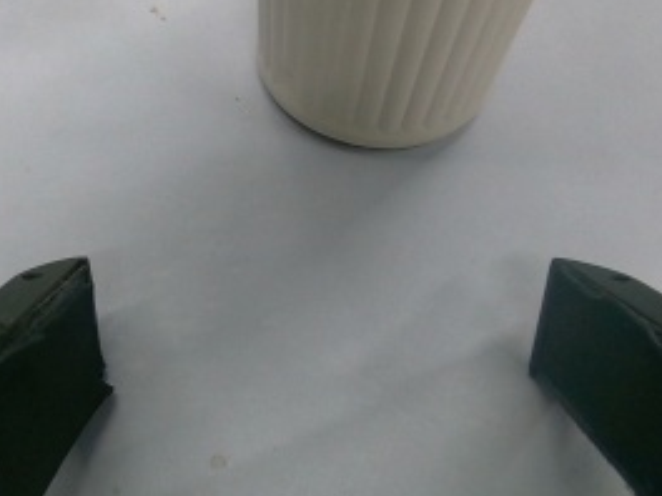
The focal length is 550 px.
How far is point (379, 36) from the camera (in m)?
0.10
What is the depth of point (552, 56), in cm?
13.8
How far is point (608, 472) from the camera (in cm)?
9.7
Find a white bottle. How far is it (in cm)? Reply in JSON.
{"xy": [377, 63], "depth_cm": 10.4}
